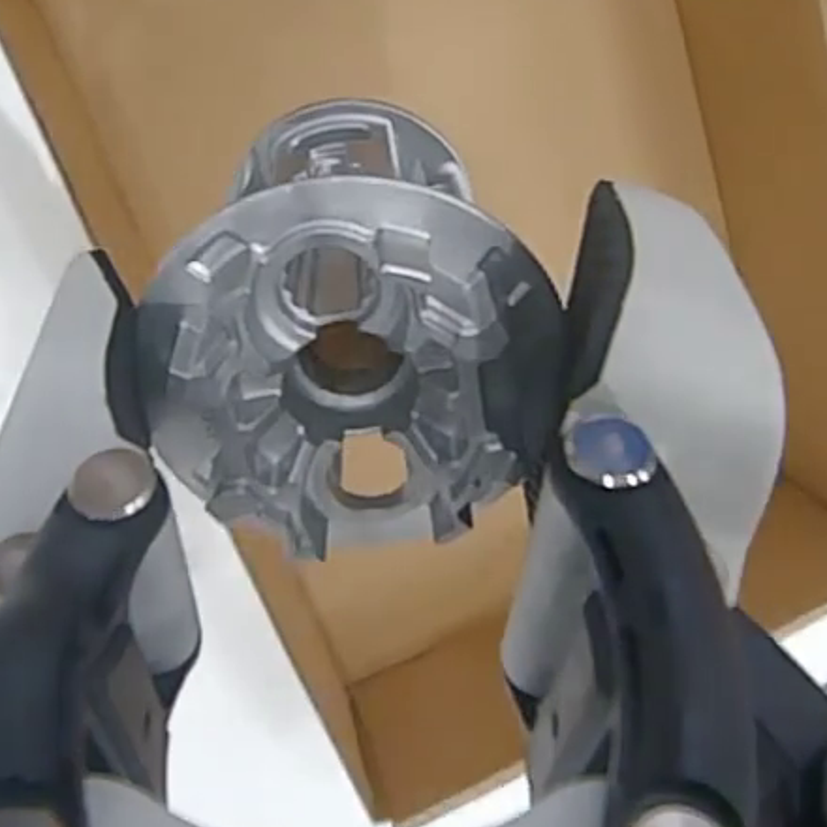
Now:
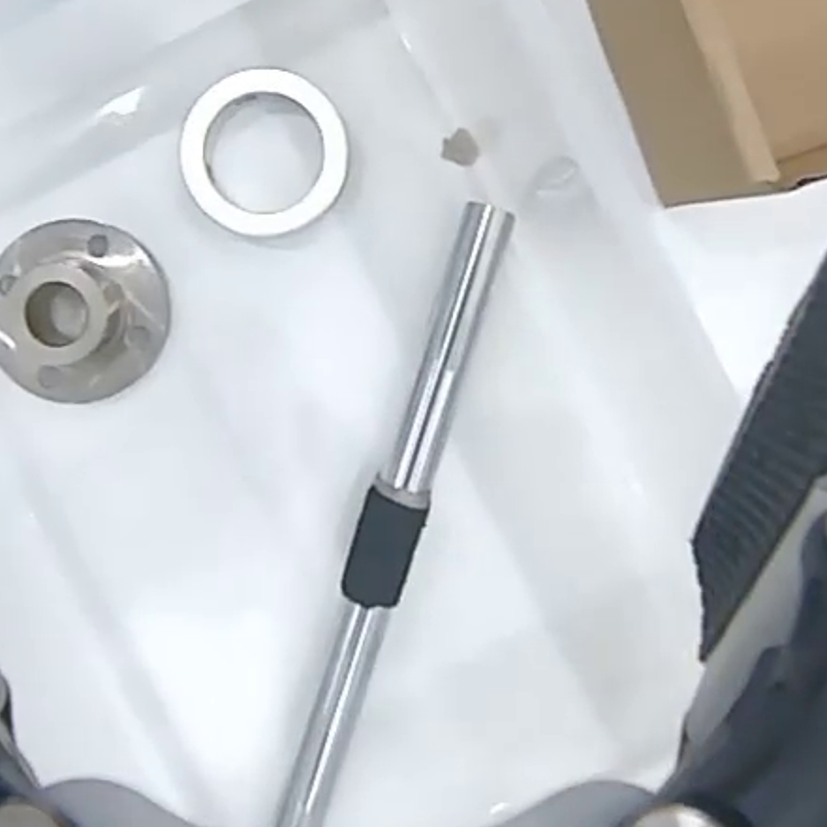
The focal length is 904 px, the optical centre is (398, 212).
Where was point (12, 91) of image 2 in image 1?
out of view
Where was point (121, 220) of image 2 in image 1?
out of view
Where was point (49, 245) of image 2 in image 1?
out of view
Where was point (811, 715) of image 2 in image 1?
on the gripper
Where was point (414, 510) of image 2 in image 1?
out of view
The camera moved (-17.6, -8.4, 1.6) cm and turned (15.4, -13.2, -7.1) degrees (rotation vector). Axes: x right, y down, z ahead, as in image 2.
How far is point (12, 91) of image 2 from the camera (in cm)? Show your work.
In image 1: out of view, so can't triangulate
Estimated depth ≈ 27.7 cm
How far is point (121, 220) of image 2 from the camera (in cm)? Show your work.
In image 1: out of view, so can't triangulate
Estimated depth ≈ 27.8 cm
